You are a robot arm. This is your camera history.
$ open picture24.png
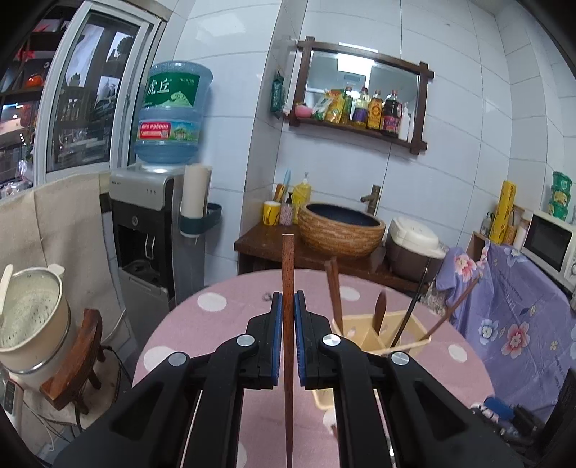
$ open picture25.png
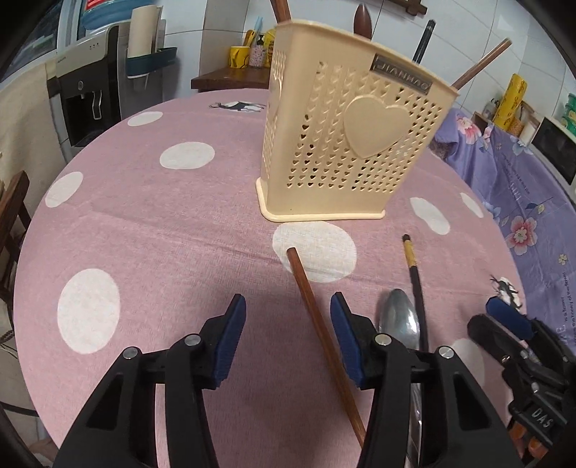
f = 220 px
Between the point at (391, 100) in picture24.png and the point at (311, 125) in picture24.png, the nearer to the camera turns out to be the point at (391, 100) in picture24.png.
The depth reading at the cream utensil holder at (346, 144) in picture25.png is 14.0 centimeters.
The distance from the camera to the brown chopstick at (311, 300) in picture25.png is 14.5 centimeters.
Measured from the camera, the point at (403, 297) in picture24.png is 62.8 centimeters away.
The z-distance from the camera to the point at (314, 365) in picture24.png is 6.8 centimeters.
